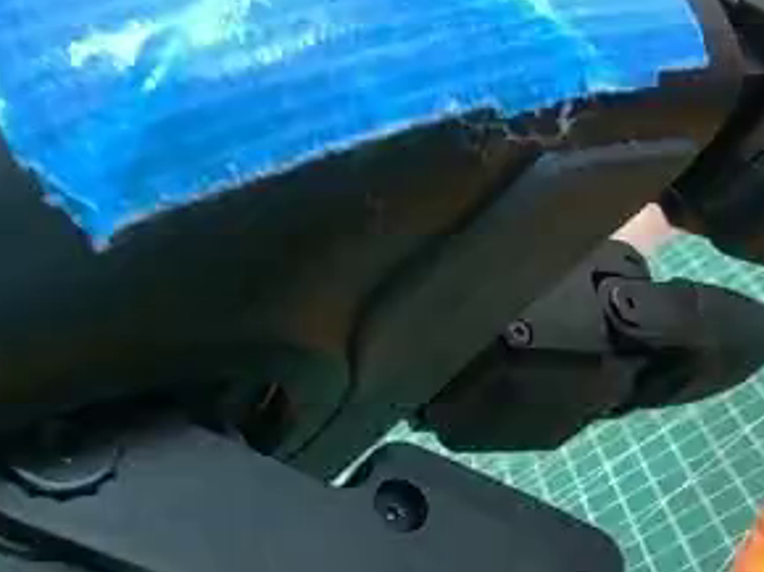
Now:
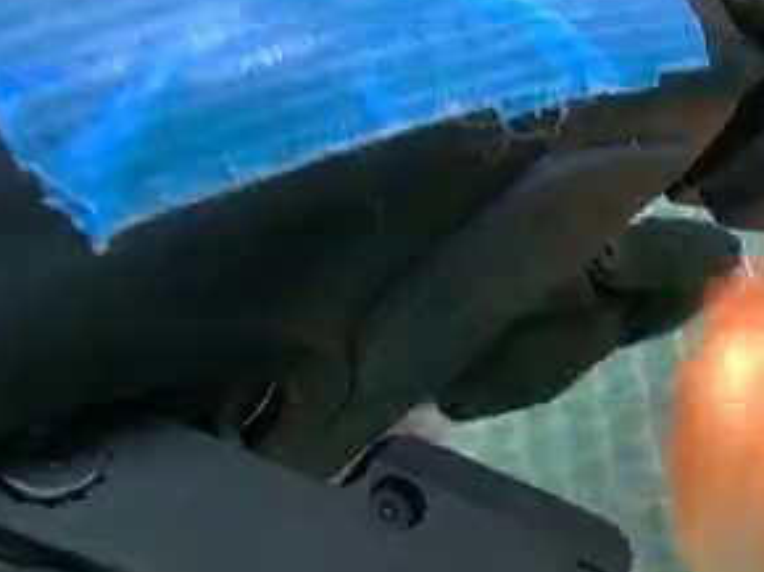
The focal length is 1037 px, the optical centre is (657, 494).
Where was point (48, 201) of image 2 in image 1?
on the gripper
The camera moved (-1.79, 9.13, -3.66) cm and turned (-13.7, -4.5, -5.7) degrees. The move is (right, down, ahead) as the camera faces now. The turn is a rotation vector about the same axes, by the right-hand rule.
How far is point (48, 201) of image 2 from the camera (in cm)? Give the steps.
Match in image 1: it moves with the camera, so can't triangulate
Depth by eye ≈ 5.3 cm
